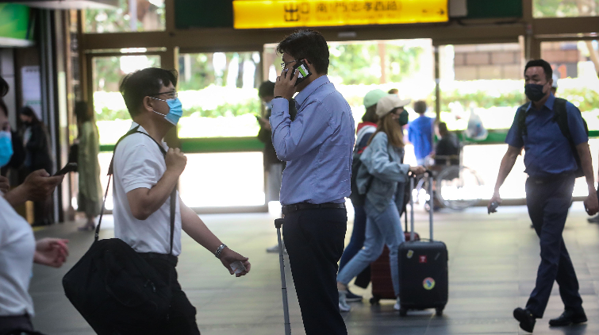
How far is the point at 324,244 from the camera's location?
6930mm

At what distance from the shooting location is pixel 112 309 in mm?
5984

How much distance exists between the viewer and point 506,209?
2655 cm

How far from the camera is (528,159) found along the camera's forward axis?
36.4 feet

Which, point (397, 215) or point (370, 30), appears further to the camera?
point (370, 30)

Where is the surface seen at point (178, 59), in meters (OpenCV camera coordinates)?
(-2.06, -1.84, 27.61)

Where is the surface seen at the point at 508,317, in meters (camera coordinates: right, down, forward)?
(1.51, 1.09, 11.74)

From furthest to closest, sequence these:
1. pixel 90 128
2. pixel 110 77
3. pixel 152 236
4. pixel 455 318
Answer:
1. pixel 110 77
2. pixel 90 128
3. pixel 455 318
4. pixel 152 236

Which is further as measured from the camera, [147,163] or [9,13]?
[9,13]

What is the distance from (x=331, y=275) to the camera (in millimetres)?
7004

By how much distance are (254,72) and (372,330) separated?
54.0 feet

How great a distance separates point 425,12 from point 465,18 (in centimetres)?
93

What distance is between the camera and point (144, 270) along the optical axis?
19.9ft

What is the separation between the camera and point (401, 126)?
42.8 feet

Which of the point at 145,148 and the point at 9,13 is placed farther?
the point at 9,13

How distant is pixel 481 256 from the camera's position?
1752 centimetres

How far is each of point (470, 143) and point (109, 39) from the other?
6356mm

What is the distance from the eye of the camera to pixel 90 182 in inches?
931

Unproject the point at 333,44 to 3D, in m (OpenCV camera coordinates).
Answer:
(0.57, -2.04, 26.98)

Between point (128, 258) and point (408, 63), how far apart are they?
2858 centimetres

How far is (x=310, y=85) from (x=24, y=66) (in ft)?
62.6

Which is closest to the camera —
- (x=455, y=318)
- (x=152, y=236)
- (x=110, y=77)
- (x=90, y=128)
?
(x=152, y=236)

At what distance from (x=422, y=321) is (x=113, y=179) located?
5658mm
